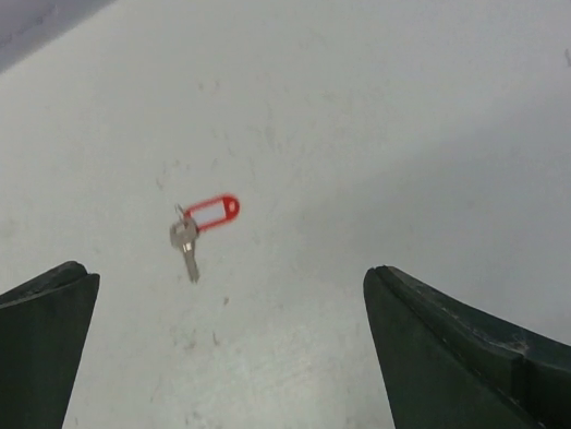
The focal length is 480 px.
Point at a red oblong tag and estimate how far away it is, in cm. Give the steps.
Position in the image: (211, 212)
Endpoints: (192, 219), (239, 204)
Size in pixels = sqrt((239 - 192)^2 + (219 - 204)^2) = 49 px
Actual size ≈ 4.1 cm
Depth = focal length * actual size / size in pixels = 480 * 4.1 / 49 = 40.2 cm
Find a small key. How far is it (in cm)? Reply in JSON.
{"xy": [183, 230], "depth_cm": 39.0}
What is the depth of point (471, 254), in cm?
30.1
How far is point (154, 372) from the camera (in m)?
0.356
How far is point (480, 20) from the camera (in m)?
0.354
